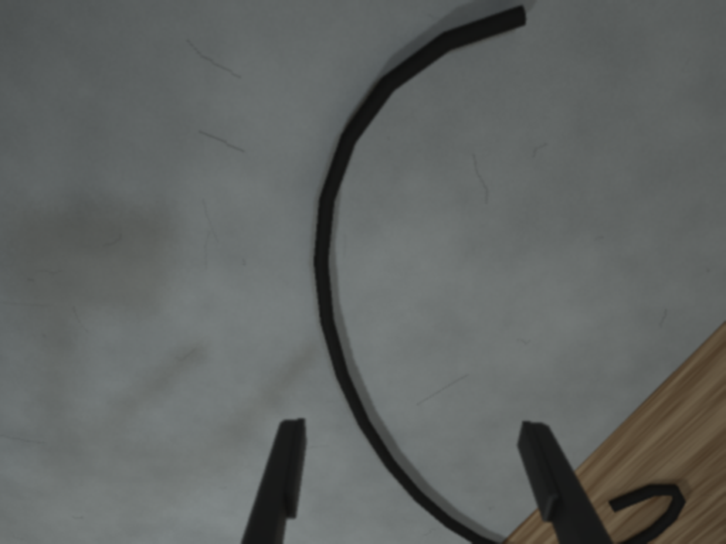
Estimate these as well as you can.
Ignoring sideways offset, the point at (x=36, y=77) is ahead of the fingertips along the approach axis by 4.4 inches.
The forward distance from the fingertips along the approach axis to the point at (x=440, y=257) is 4.5 inches.
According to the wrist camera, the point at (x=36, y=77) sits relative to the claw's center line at 2.1 inches up.
